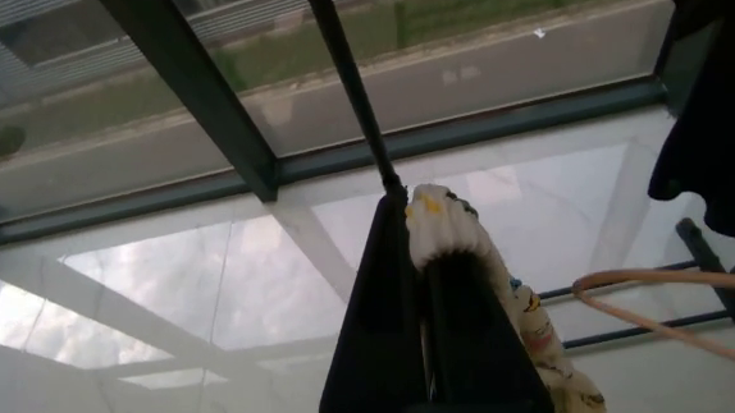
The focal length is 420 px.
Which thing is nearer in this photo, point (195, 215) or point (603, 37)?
point (603, 37)

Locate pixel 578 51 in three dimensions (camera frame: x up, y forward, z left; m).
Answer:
(0.462, 1.238, -0.627)

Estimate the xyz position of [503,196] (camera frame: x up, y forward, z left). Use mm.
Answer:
(31, 1287, -419)

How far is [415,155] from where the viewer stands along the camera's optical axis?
141.8 centimetres

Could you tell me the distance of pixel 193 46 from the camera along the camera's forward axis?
1060 mm

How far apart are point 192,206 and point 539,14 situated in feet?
4.182

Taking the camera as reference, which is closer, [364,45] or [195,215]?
[364,45]

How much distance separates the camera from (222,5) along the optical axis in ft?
3.423

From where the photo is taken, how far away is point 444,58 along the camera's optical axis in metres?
1.218

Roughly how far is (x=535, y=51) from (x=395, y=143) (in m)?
0.507

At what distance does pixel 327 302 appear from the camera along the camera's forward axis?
1.231m

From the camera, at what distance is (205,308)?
4.226 feet

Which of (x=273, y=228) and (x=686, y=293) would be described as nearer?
(x=686, y=293)

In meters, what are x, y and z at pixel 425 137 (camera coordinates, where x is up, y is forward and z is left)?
(0.229, 1.391, -0.191)

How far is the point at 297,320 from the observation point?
1.220m

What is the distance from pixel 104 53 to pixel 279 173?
604 mm

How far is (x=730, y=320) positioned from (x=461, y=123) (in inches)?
35.12

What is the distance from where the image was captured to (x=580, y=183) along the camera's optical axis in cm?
125.6

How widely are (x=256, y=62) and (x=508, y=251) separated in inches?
35.30

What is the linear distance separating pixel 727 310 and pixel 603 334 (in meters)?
0.301

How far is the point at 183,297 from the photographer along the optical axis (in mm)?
1321
